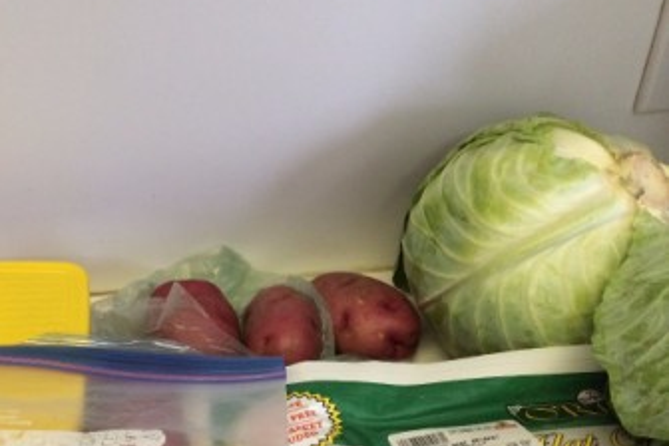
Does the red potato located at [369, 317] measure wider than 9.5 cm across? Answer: No.
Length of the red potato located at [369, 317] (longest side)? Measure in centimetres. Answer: Measured along its longest side, the red potato located at [369, 317] is about 7.8 cm.
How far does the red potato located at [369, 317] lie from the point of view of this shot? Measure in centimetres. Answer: Along the camera's viewing axis, the red potato located at [369, 317] is 87.5 cm out.
